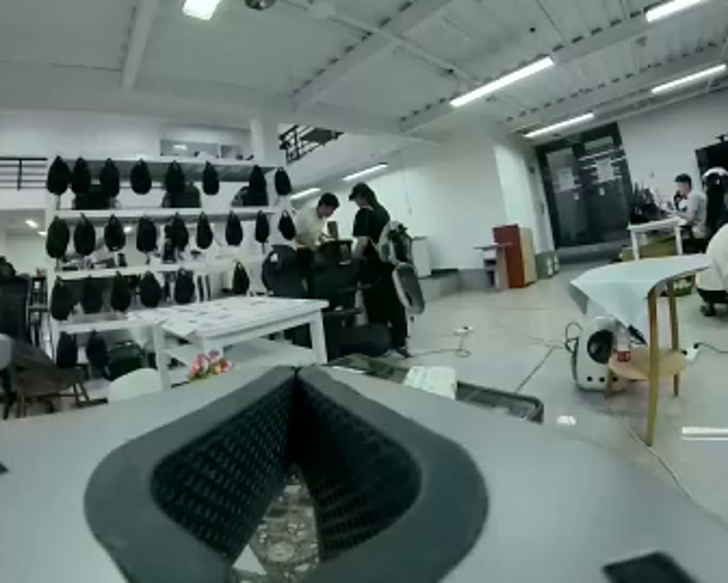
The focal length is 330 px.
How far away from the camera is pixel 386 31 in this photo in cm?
218.2

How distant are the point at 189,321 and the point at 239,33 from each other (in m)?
2.412

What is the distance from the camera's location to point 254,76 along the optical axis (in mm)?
2790

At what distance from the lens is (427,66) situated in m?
3.114

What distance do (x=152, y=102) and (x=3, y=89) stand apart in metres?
1.465

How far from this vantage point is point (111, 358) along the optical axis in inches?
80.07

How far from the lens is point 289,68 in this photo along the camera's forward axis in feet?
9.038

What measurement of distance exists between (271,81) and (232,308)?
277.3 cm

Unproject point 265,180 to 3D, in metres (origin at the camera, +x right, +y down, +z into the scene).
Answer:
(-0.859, -0.962, 2.695)

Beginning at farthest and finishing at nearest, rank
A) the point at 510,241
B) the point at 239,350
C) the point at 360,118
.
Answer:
the point at 510,241
the point at 360,118
the point at 239,350

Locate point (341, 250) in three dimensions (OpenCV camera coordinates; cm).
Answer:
(-15.4, -28.3, 229.6)

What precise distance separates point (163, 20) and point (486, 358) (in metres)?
3.682

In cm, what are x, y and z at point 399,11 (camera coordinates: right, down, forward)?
(41.0, -226.6, 214.8)

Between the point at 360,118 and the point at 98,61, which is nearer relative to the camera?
the point at 98,61

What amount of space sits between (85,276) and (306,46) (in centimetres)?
269.7

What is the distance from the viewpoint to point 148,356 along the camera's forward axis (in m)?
2.250

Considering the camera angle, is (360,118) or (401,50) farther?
(360,118)

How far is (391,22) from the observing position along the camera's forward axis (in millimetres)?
2231

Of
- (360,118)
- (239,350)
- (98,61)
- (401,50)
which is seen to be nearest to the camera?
(239,350)

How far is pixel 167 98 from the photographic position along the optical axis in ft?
8.030

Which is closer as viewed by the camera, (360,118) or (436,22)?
(436,22)

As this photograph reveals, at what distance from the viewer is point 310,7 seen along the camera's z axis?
161.0 cm

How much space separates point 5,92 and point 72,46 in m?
0.803
